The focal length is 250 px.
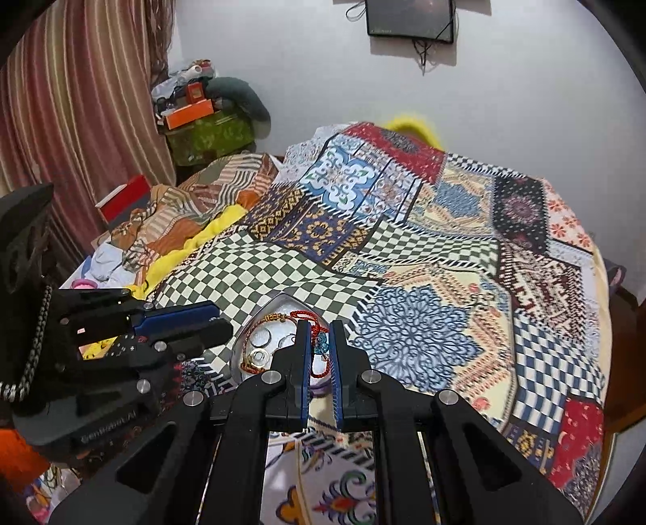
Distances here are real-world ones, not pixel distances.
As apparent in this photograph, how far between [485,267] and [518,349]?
0.397 ft

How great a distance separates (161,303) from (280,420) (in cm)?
30.2

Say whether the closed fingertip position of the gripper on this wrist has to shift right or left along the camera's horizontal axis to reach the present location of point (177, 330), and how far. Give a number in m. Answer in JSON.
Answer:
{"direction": "left", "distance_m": 0.080}

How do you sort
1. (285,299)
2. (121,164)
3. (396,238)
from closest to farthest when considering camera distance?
1. (285,299)
2. (396,238)
3. (121,164)

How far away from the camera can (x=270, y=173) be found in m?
0.88

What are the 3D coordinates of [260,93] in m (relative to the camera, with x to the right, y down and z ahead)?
(-0.351, -1.116, 1.299)

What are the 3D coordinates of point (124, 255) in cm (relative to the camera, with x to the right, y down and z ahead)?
(-57.9, -3.4, 59.7)

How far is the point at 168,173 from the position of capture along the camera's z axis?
1.46 meters

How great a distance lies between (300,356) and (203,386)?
0.18 m

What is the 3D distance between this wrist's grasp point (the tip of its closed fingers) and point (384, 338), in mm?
120

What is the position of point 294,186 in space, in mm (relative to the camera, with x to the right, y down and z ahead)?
(-36, -144, 434)

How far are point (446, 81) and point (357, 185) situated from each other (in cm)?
94.2

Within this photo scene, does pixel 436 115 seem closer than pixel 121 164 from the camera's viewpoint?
Yes

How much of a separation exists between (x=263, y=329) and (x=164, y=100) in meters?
1.75

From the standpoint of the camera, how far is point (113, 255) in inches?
23.49

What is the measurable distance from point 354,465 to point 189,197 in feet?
3.10

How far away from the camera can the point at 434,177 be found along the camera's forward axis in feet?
1.65

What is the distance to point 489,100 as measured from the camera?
73.1 cm

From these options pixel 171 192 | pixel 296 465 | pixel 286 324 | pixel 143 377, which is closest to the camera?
pixel 143 377

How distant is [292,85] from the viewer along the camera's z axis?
117.3 centimetres

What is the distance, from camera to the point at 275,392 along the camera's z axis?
72 millimetres

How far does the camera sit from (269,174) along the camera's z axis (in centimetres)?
88.0

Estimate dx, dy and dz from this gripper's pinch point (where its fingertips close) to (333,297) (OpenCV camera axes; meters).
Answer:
(0.020, -0.004, 0.142)

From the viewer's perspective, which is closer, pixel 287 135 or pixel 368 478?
pixel 368 478

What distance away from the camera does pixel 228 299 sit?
283 millimetres

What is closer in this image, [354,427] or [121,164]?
[354,427]

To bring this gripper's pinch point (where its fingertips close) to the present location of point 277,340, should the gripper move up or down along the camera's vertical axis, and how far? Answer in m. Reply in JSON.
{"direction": "down", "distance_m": 0.031}
